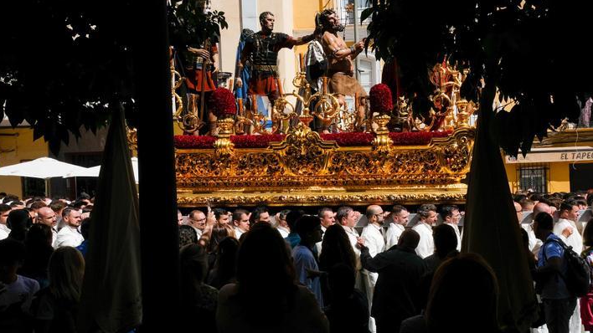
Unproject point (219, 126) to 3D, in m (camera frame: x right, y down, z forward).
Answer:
(-1.34, -0.70, 16.29)

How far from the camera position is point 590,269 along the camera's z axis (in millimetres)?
8335

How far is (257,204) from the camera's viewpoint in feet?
51.8

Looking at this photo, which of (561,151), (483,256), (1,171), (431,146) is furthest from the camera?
(561,151)

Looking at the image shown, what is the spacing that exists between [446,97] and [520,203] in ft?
9.91

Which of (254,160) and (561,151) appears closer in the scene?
(254,160)

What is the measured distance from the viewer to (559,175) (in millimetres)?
29515

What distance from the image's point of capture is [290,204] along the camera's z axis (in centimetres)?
1580

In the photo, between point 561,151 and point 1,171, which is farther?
point 561,151

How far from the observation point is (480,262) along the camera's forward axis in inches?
160

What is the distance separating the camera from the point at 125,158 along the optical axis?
6.42 meters

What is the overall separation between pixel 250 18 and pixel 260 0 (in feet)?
3.22

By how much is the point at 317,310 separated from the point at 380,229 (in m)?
7.62

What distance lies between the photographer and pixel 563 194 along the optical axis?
17.8 m

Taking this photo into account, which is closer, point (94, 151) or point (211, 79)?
point (211, 79)

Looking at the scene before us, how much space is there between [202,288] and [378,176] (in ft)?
32.4

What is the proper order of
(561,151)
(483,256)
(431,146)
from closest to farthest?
(483,256) < (431,146) < (561,151)

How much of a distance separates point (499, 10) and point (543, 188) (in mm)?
25856

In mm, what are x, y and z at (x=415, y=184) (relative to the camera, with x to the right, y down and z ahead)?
(1994, 303, 15572)

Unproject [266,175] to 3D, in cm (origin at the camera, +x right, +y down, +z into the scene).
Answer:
(-51, 15, 1603)

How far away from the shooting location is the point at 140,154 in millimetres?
3830

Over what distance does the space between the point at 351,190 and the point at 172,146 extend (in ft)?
39.1

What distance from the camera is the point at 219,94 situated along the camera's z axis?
16.3 meters
